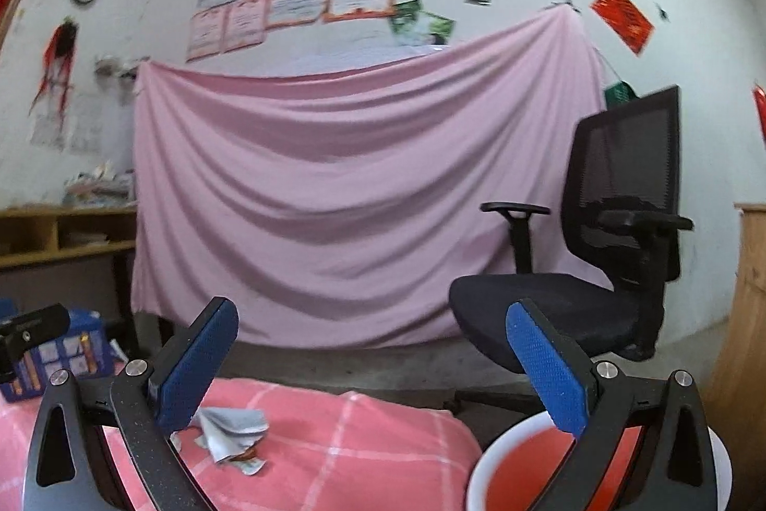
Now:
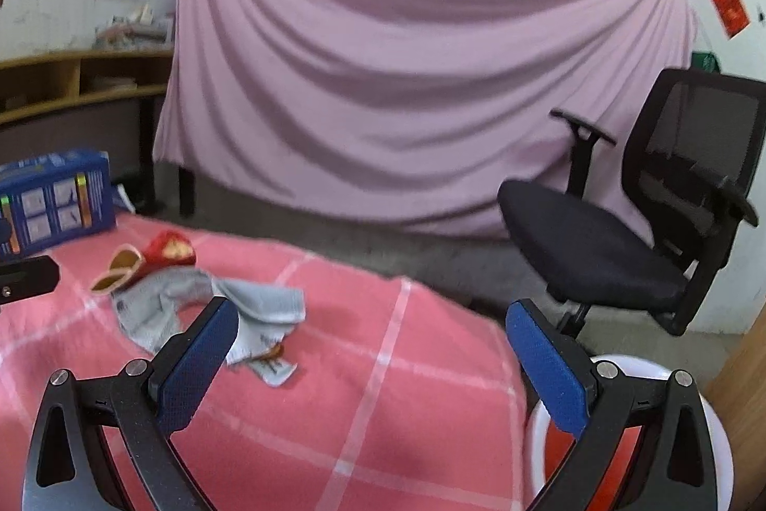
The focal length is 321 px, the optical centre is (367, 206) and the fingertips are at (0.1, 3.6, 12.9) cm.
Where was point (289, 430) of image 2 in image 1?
[262, 500]
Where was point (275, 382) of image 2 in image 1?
[251, 472]
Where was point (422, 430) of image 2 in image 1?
[363, 494]
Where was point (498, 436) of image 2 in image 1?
[430, 493]
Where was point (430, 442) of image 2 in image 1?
[369, 501]
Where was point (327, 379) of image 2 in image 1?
[290, 468]
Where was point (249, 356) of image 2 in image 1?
[230, 457]
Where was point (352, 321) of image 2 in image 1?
[309, 428]
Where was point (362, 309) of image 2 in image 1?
[316, 419]
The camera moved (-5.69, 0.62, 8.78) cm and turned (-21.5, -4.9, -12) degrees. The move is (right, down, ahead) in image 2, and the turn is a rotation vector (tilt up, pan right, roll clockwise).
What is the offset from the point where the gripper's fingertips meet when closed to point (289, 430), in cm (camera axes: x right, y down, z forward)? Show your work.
Match in image 1: (262, 500)
Lens distortion: too large to triangulate
Depth ~ 14.3 cm
Right of the camera ~ -4.3 cm
Down from the camera ~ 12.5 cm
From the fingertips = (right, down, depth) - fingertips = (-4.3, 12.5, 14.3) - (0.1, 3.6, 12.9) = (-4.4, 8.9, 1.4) cm
Between the fingers? no
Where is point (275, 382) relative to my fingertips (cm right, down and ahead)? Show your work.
Match in image 1: (251, 472)
Lens distortion: too large to triangulate
Depth ~ 17.6 cm
Right of the camera ~ -5.8 cm
Down from the camera ~ 11.1 cm
From the fingertips = (right, down, depth) - fingertips = (-5.8, 11.1, 17.6) - (0.1, 3.6, 12.9) = (-5.9, 7.5, 4.7) cm
Between the fingers? no
